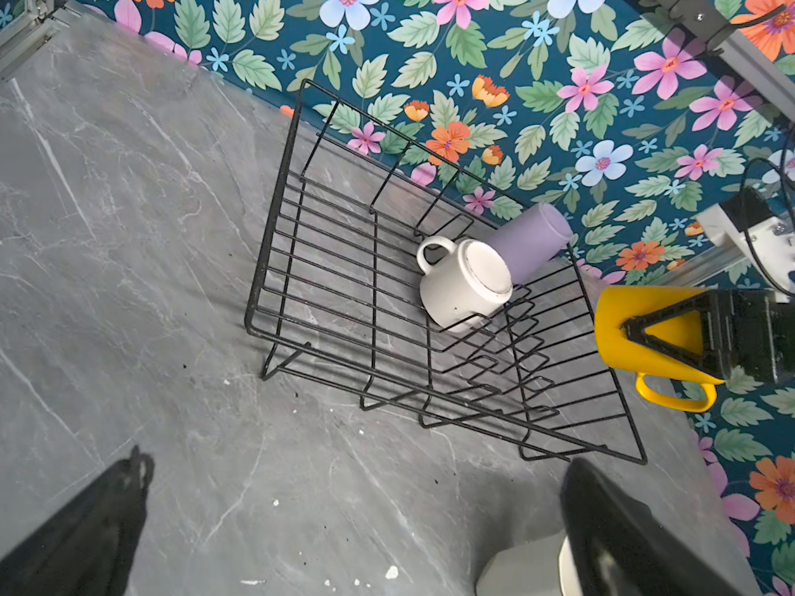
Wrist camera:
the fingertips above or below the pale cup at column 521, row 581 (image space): above
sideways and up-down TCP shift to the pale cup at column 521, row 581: 6 in right and 12 in down
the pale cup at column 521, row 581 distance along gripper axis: 5 in
